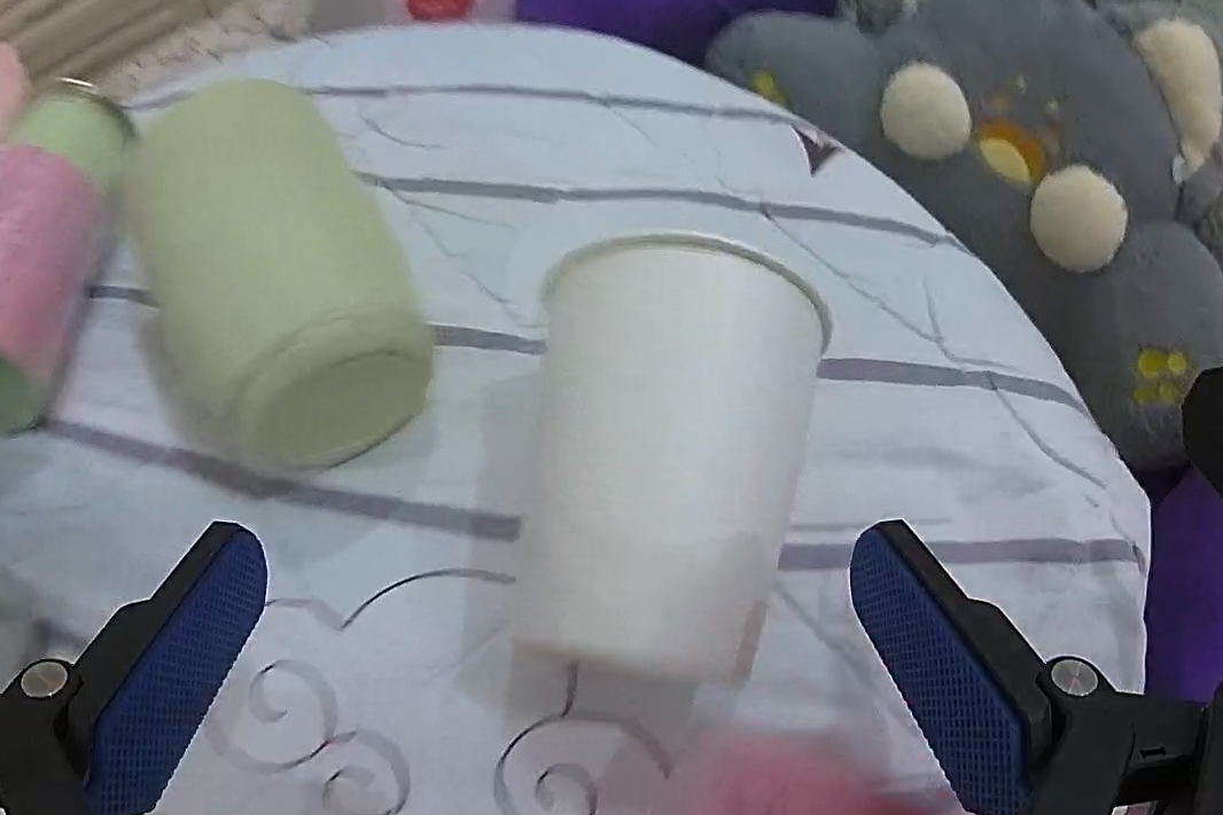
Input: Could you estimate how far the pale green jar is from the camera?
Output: 164 mm
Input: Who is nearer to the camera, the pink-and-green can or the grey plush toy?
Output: the pink-and-green can
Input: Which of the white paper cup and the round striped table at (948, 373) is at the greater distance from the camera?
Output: the round striped table
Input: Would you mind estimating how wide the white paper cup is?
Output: 59 mm
